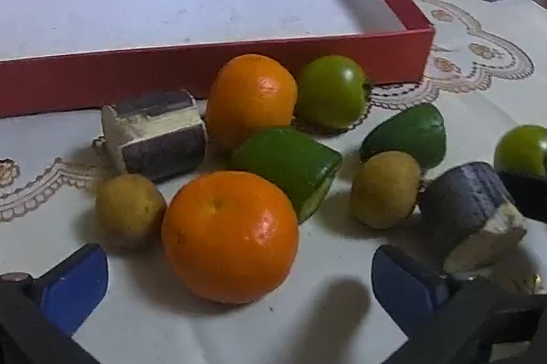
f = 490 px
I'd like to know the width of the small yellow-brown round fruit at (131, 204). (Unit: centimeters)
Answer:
2.5 cm
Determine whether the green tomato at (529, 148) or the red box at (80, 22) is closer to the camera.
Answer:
the green tomato
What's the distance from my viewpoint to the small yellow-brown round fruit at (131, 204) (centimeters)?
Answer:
16.8 cm
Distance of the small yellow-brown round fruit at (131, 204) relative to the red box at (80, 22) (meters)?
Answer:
0.184 m
